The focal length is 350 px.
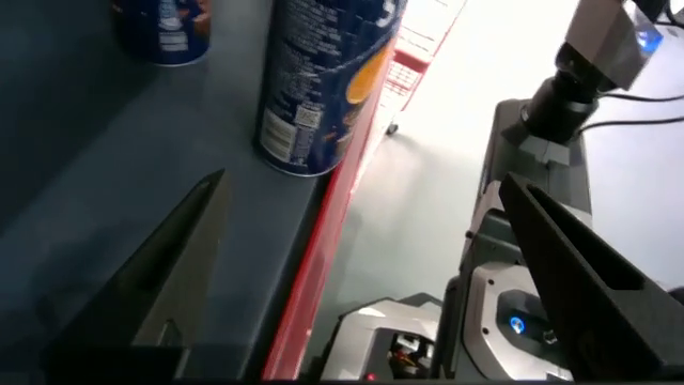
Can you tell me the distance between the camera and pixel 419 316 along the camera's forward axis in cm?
101.9

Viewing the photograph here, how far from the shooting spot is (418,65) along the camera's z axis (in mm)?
743

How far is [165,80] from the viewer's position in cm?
24.9

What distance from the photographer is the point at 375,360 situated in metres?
0.918

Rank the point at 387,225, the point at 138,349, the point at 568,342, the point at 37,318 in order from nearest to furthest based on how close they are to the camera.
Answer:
1. the point at 138,349
2. the point at 568,342
3. the point at 37,318
4. the point at 387,225

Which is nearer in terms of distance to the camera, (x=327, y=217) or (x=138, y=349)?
(x=138, y=349)

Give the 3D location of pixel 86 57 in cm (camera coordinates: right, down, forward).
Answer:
(-17.9, -9.9, 24.2)

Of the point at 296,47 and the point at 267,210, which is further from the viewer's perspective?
the point at 267,210

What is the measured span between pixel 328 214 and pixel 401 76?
2.038ft

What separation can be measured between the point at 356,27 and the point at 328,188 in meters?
0.111

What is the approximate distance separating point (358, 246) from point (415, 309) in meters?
0.394

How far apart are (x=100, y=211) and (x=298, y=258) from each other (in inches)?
4.42

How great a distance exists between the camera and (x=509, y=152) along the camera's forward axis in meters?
0.532

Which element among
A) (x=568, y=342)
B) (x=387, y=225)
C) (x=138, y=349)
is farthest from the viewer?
(x=387, y=225)

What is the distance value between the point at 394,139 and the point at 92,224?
157.2 cm

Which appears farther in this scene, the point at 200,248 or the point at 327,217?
the point at 327,217

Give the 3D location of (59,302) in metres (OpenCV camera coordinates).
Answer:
(-0.134, 0.049, 0.164)

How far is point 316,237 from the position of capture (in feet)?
0.710

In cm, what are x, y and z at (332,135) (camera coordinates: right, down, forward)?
(-0.5, -3.7, 20.8)

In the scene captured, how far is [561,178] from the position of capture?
50.7 centimetres

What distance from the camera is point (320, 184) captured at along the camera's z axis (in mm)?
243

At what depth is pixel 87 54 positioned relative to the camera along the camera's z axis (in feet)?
0.799

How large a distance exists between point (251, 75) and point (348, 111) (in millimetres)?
120
